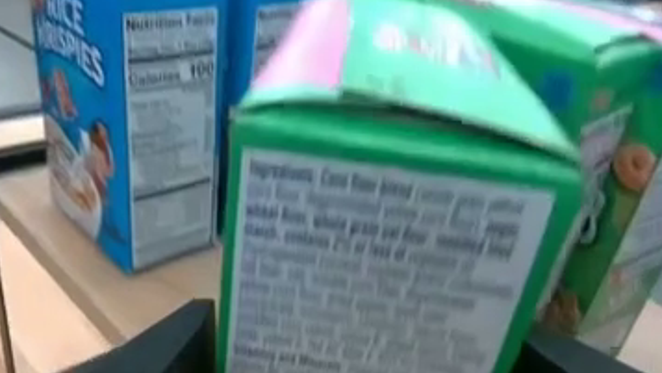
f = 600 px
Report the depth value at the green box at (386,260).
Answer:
8.3 centimeters.
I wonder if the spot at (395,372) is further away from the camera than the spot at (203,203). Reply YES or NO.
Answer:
NO.
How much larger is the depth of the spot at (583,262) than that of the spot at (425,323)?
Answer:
9.1 centimeters.
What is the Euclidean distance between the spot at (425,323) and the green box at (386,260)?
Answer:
1.2 centimeters.
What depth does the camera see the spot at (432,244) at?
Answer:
8.1 centimeters.
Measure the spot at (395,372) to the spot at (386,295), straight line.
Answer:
1.4 centimeters.
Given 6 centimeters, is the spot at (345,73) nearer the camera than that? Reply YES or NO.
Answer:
NO.
